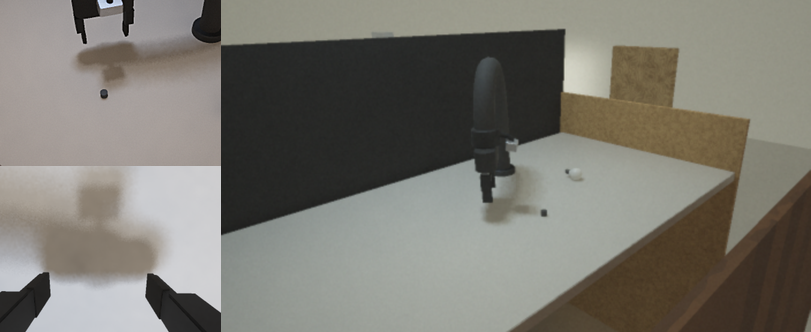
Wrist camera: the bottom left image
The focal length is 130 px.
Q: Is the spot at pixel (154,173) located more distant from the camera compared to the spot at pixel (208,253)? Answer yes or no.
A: No
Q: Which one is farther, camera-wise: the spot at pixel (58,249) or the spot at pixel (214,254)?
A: Farther: the spot at pixel (214,254)
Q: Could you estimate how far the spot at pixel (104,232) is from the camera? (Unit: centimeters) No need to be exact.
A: Close to 17 cm.
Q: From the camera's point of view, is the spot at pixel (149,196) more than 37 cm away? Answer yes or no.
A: No
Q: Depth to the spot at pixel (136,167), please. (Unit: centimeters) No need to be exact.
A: It's about 16 cm away.
